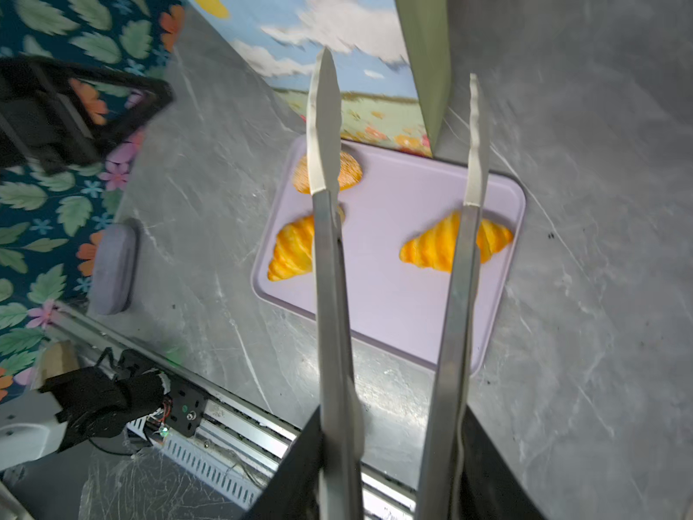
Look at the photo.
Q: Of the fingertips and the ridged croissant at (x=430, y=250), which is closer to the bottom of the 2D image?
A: the fingertips
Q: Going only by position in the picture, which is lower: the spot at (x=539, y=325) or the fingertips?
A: the fingertips
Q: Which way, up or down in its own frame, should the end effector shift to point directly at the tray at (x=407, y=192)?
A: down
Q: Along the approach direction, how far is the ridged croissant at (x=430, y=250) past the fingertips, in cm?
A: 28.4
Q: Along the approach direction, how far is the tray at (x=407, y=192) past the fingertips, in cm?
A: 37.5
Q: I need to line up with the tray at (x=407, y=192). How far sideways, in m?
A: 0.031 to the right
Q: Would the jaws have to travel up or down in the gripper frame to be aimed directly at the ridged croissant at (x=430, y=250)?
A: down
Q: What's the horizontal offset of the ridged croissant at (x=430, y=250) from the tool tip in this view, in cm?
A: 5.7 to the right
